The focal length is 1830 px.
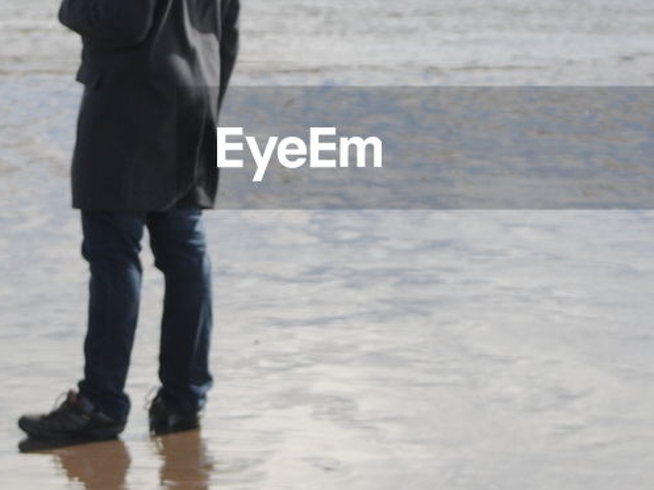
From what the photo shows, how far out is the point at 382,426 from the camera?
18.7ft

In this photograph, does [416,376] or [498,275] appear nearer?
[416,376]

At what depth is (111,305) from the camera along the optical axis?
577 cm

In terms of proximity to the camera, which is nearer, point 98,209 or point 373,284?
point 98,209

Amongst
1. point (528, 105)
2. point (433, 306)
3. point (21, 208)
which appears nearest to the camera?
point (433, 306)

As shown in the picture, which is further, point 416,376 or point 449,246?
point 449,246

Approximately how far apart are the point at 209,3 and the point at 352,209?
13.0 ft

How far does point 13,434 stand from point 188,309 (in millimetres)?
655

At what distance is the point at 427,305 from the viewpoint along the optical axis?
735 cm

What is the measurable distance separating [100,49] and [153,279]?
2.69 metres

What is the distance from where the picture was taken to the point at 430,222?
9.25 m

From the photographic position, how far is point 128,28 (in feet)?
18.0

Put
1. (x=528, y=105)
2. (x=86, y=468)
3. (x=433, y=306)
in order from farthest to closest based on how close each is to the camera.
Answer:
(x=528, y=105)
(x=433, y=306)
(x=86, y=468)

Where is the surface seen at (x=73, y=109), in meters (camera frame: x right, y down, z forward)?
(-1.99, -1.07, 14.48)

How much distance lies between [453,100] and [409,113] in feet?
3.11

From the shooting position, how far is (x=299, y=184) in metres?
10.7

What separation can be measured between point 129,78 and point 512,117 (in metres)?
8.37

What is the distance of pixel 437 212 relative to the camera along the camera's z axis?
9.58 meters

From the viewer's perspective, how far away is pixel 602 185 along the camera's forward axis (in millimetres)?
10340

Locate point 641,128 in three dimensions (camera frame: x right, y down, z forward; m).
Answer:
(2.25, -0.84, 12.99)

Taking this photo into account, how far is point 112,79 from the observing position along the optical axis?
222 inches

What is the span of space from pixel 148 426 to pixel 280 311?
151 cm

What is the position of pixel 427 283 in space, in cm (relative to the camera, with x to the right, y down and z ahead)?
(42, 16, 777)
